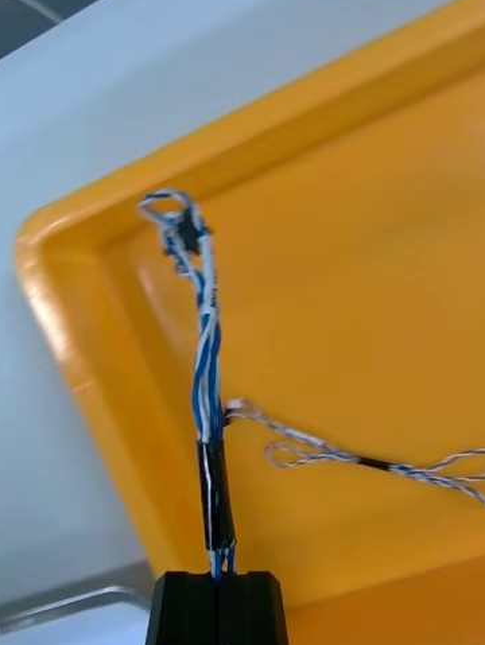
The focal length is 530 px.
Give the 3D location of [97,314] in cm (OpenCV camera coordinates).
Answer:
(-8.6, -0.5, 31.4)

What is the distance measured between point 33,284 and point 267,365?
0.473ft

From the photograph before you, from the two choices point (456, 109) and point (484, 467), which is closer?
point (456, 109)

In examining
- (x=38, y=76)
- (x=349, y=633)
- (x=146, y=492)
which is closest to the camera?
(x=146, y=492)

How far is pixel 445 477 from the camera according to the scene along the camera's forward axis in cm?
32.1

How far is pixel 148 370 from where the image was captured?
34.0 cm

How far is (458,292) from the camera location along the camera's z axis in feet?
1.01

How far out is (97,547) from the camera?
36.7cm

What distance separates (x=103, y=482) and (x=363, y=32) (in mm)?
324

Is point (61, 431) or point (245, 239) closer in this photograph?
point (245, 239)

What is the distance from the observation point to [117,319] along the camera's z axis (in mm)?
335

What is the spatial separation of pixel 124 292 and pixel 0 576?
0.24m

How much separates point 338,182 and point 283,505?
0.664ft

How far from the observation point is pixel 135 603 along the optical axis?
36.2 centimetres

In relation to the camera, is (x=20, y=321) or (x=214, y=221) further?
(x=20, y=321)

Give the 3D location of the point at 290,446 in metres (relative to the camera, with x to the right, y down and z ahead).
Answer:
(0.030, 0.077, 0.333)

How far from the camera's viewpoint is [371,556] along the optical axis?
1.102 feet

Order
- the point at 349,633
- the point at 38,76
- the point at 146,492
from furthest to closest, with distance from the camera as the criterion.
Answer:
1. the point at 38,76
2. the point at 349,633
3. the point at 146,492

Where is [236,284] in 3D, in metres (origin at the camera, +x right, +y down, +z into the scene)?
(-0.004, -0.023, 0.326)

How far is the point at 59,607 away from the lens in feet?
1.23

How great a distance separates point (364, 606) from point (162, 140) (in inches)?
12.33

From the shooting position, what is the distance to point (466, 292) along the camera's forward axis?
307mm

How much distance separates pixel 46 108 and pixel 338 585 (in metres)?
0.36
